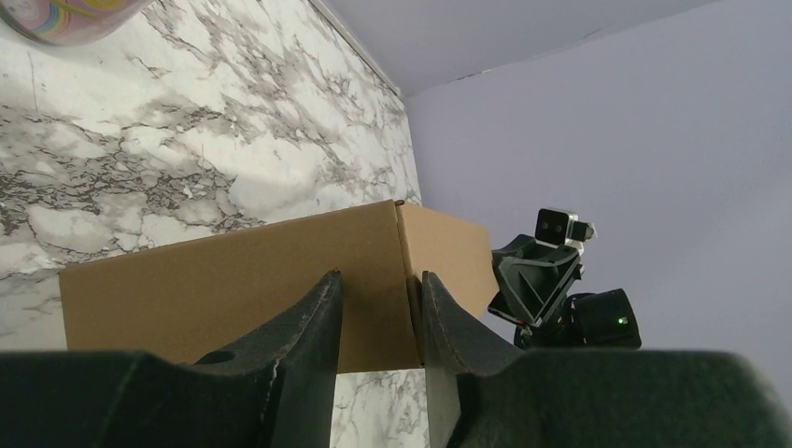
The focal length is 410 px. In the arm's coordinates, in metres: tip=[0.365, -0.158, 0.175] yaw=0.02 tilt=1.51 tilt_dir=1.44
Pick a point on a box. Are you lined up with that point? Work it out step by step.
Box: at (234, 280)
Spot straight below the gripper: (380, 279)
Gap right in the image ~ -0.012 m
Gap up in the image ~ 0.004 m
Image right, in the arm's axes = (cos(yaw), sin(yaw)) = (cos(0.02), sin(0.02)) = (1.000, 0.020)
Image up, in the arm's axes = (-sin(yaw), cos(yaw)) = (-0.020, 1.000)
Move = gap right * image right + gap up * image up = -0.012 * (1.000, 0.020) + 0.004 * (-0.020, 1.000) = (-0.012, 0.004) m
Goal = tip + move = (0.365, -0.158) + (-0.012, 0.004) = (0.353, -0.154) m
Distance to move = sqrt((-0.012)**2 + 0.004**2) = 0.013 m
Lined up (within 0.02 m)? 0.013 < 0.02, so yes
